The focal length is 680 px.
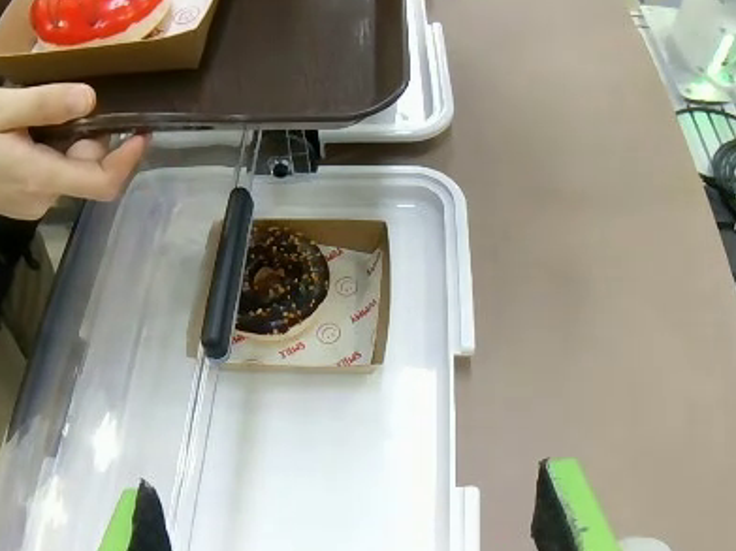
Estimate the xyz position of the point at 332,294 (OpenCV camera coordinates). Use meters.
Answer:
(-0.027, 0.014, 0.517)

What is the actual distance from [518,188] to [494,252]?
0.259 feet

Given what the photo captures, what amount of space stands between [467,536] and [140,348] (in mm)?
276

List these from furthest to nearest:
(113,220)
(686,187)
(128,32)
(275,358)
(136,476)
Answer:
(686,187)
(113,220)
(275,358)
(136,476)
(128,32)

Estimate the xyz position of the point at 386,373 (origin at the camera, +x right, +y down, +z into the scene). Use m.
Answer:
(0.014, 0.070, 0.488)

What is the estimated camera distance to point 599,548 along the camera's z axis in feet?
0.345

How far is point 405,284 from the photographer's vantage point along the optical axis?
0.531m

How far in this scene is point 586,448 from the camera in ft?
1.527

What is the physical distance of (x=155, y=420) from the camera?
18.44 inches

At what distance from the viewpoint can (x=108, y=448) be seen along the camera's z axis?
45.3cm

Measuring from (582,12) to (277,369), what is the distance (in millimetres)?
588

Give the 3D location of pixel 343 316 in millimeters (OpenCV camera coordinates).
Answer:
(-18, 31, 508)

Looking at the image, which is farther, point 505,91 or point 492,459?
point 505,91

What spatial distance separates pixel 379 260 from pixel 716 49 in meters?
0.676

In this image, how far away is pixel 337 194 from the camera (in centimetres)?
57.2

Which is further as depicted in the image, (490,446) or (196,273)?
(196,273)

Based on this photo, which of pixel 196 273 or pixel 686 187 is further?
pixel 686 187

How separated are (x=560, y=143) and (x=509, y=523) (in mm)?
367

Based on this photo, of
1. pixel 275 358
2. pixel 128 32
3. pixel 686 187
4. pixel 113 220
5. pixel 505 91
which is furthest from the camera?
pixel 505 91

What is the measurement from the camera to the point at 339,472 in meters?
0.446

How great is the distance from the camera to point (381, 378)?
0.486 meters

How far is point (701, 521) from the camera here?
1.411 ft

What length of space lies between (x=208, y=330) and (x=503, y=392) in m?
0.266
